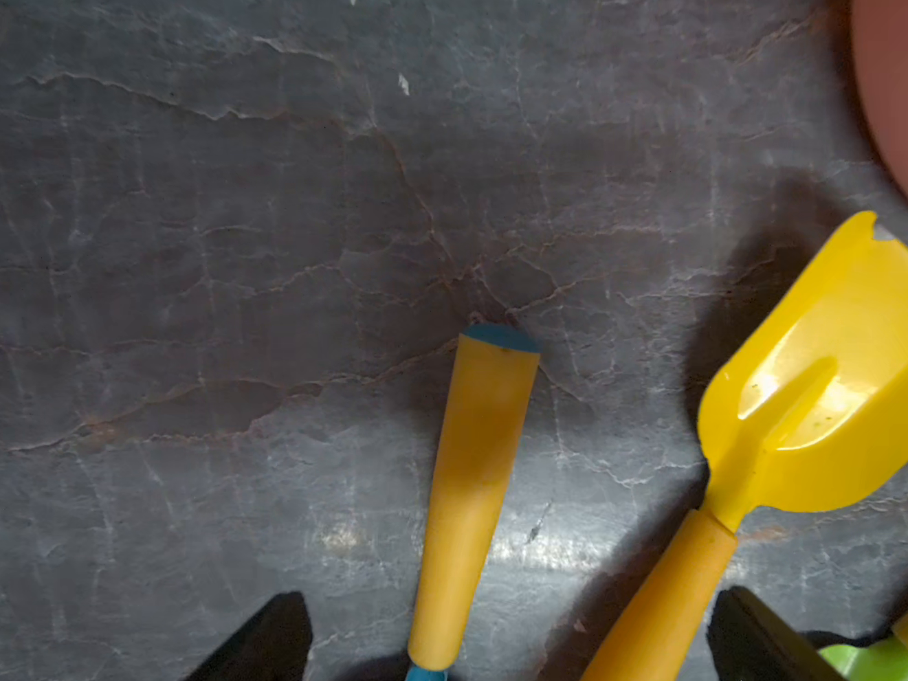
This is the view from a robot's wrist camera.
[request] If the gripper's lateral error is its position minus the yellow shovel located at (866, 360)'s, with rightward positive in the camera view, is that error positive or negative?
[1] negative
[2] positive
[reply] 1
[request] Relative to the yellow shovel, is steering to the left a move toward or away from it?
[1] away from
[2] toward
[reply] 1
